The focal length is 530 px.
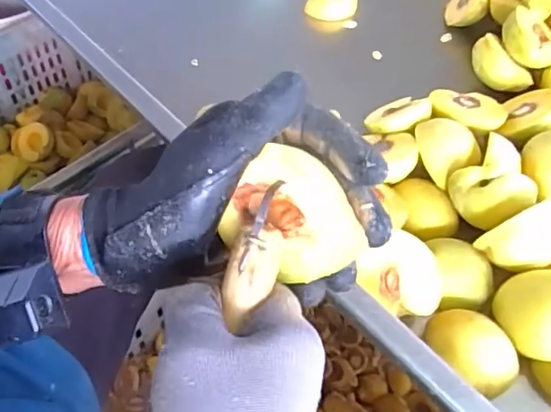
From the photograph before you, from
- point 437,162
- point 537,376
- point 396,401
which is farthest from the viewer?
point 396,401

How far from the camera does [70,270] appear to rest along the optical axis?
0.912ft

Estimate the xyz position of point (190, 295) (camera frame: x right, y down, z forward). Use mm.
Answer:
(-40, 39, 243)

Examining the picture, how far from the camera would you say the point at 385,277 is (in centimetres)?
43.9

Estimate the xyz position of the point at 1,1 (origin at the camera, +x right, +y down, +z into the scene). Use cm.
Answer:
(-57.8, -42.8, 99.6)

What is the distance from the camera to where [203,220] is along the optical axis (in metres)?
0.26

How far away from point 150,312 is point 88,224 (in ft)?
1.22

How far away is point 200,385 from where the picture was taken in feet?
0.69

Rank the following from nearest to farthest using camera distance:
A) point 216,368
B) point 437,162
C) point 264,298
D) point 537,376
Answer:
point 216,368 → point 264,298 → point 537,376 → point 437,162

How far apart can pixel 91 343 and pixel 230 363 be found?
1.098 feet

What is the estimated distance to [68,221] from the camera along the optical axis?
274 mm

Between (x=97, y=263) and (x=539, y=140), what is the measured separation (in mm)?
410

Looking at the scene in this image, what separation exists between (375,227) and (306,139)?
54mm

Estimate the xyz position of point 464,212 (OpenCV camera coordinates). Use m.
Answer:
(0.149, 0.001, 0.473)

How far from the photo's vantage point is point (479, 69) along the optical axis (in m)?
0.59

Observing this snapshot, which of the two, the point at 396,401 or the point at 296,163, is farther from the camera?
the point at 396,401

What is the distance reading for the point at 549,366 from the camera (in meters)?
0.42

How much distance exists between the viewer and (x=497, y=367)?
41.8 centimetres

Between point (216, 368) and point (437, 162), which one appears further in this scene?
point (437, 162)

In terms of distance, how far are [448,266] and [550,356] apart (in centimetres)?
8.3

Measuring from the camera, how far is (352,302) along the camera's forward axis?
1.335 ft

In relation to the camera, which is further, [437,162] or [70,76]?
[70,76]

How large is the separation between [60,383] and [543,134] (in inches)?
18.03
